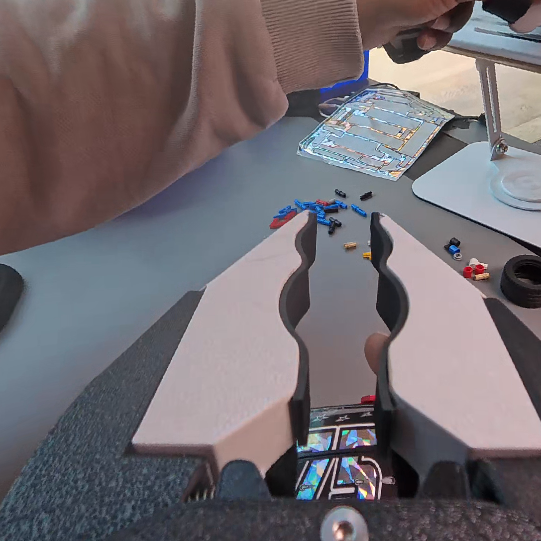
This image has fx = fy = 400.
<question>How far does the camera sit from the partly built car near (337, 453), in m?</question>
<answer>0.186 meters</answer>
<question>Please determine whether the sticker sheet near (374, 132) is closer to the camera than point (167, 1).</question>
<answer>No</answer>
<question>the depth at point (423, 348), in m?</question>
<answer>0.077 meters</answer>
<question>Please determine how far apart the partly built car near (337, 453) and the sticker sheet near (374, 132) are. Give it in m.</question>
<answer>0.468 meters</answer>
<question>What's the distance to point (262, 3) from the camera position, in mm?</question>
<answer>226 millimeters</answer>
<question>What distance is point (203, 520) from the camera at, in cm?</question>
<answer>5.5 centimeters</answer>
